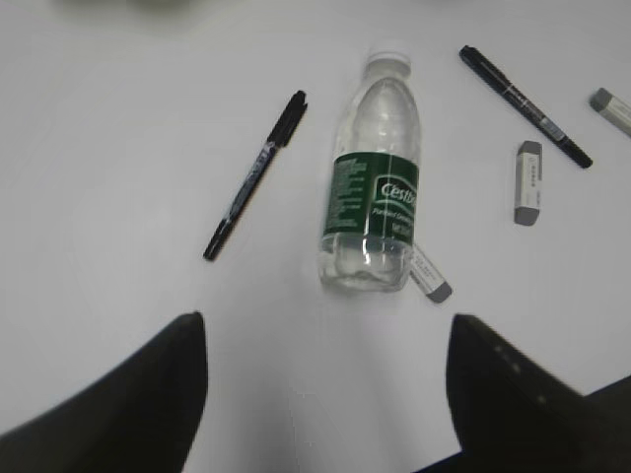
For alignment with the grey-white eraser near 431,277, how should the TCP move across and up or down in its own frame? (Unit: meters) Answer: Go 0.077 m right and 0.085 m down.
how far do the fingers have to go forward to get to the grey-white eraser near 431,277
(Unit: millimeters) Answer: 206 mm along the approach axis.
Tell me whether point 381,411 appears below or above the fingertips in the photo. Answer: Point 381,411 appears below the fingertips in the photo.
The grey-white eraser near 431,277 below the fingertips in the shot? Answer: No.
